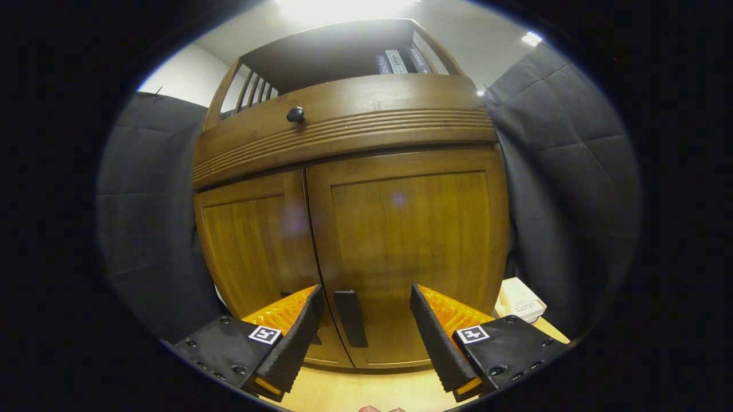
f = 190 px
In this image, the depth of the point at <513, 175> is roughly 75 cm.
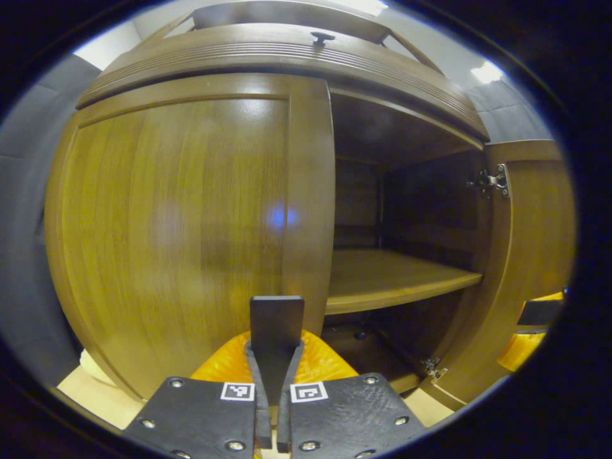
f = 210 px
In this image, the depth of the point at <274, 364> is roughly 8 cm.
